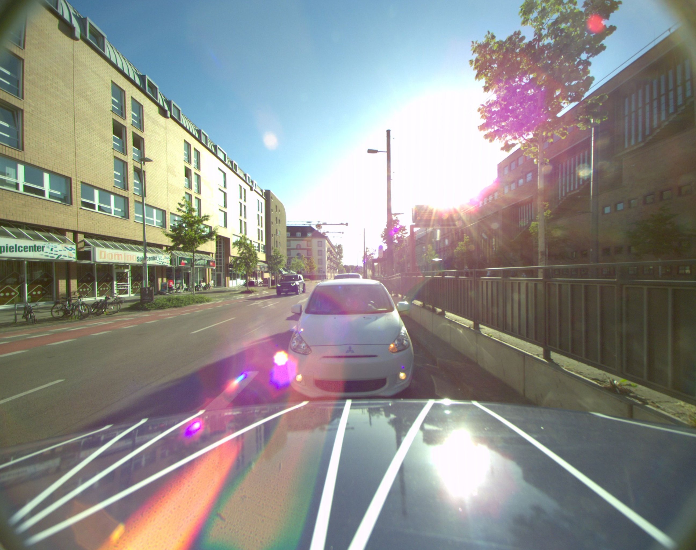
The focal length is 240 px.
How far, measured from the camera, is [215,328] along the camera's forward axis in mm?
8515

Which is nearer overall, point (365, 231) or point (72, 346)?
point (72, 346)

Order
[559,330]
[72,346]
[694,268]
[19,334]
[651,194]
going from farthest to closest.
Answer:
[651,194] → [694,268] → [19,334] → [72,346] → [559,330]

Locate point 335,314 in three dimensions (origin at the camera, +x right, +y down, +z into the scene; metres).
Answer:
(-0.28, 0.74, 4.88)

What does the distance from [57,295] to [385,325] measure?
72.5 feet

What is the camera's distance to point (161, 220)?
23.2 metres

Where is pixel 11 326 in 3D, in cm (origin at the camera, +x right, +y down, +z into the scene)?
(-1360, 194, 983)

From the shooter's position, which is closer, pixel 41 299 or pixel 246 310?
pixel 246 310

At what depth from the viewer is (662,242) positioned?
1873 centimetres

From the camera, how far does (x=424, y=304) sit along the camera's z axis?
640 cm

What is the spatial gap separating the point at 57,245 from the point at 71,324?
7.43m

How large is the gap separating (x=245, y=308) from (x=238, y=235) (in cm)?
2771

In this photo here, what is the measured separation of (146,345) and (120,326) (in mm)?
4810

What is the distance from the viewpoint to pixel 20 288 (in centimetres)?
1360

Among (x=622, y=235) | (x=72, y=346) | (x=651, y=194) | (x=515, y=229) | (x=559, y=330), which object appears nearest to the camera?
(x=559, y=330)

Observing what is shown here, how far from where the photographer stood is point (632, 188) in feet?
76.4

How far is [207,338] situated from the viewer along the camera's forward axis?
7115 millimetres

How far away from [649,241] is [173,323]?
3358 cm

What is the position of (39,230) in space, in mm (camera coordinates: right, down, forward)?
(-18520, -2806, 14606)

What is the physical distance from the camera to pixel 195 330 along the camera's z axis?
838 cm

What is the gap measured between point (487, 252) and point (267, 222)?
154 ft

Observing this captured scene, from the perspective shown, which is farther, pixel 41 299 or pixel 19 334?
pixel 41 299

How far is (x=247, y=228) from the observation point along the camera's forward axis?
41198mm
